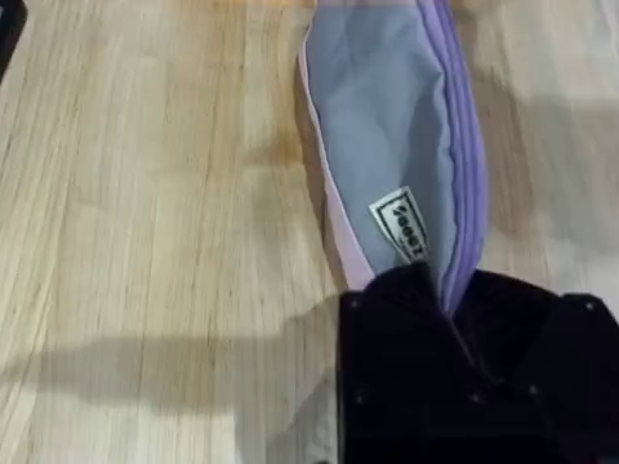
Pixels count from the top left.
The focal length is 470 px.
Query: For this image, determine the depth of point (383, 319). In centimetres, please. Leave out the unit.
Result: 15.3
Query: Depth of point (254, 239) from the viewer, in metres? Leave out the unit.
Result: 0.261
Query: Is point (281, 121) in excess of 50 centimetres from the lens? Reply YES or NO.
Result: NO
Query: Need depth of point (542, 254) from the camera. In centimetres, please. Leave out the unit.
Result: 28.0
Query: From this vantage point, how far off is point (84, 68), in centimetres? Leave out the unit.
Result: 28.2
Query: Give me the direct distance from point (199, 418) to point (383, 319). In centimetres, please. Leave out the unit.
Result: 12.3
